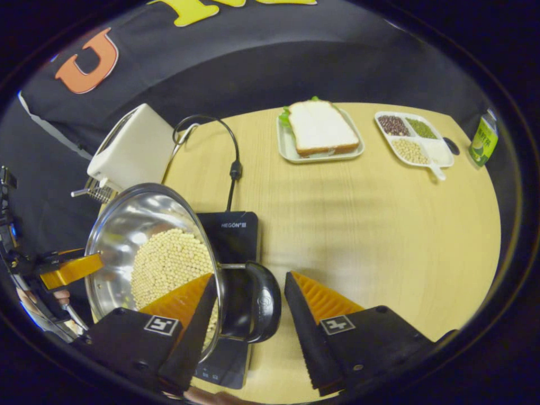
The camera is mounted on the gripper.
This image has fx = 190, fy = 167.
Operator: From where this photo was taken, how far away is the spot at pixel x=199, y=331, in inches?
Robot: 3.0in
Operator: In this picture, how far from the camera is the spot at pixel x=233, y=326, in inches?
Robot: 6.5in
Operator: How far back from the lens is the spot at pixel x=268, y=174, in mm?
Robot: 312mm
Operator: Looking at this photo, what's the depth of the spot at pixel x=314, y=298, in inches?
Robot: 4.0in
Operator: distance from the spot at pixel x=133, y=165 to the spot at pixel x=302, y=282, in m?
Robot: 0.360m
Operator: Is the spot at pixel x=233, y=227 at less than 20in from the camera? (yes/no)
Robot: Yes
